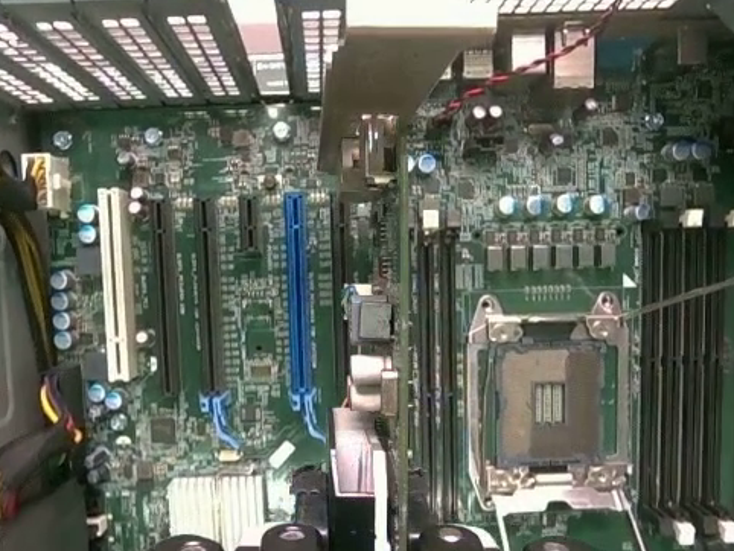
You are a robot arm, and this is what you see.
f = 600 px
How far away from the viewer does the bare processor socket near x=552, y=398 sit? [mm] -> 284 mm
camera to the gpu near x=360, y=489 distance pls
[mm] -> 120 mm
How far from the camera would you say the surface at x=719, y=394 is? [mm] -> 288 mm
Measure the bare processor socket near x=552, y=398 to the gpu near x=360, y=489, straight line. [mm] -> 186 mm
What distance is the surface at x=527, y=40 from the camera at? [mm] -> 255 mm
quick q: the surface at x=474, y=431 under 600 mm from the cam? Write 1 for yes and 0 for no. -> 1
